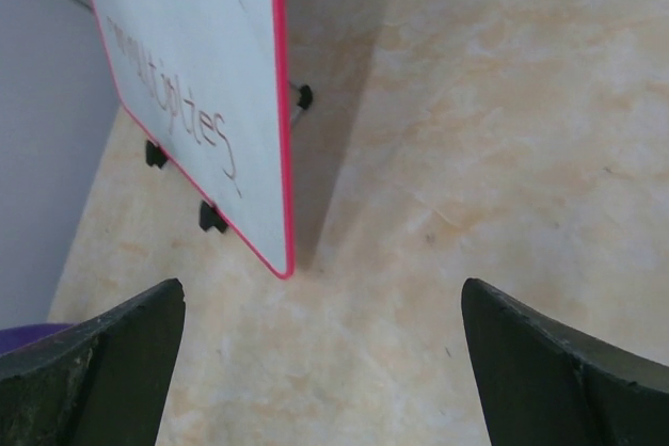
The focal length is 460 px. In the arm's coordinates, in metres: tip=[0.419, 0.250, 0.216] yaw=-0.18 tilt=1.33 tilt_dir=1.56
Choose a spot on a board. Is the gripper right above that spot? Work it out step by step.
Board: pixel (190, 19)
Going straight down, the gripper lands at: (498, 357)
Error right in the image ≈ -0.141 m
Error up in the image ≈ 0.228 m
Image right, in the arm's axes = (cos(yaw), sin(yaw)) = (cos(-0.18), sin(-0.18)) = (0.984, -0.179)
Image up, in the arm's axes = (-sin(yaw), cos(yaw)) = (0.179, 0.984)
Move = error right × image right + error up × image up = -0.141 × (0.984, -0.179) + 0.228 × (0.179, 0.984) = (-0.098, 0.250) m
Goal = tip + move = (0.419, 0.250) + (-0.098, 0.250) = (0.321, 0.500) m
Distance to move = √((-0.098)² + 0.250²) = 0.269 m
Lined up (within 0.02 m)? 0.269 ≥ 0.02, so no
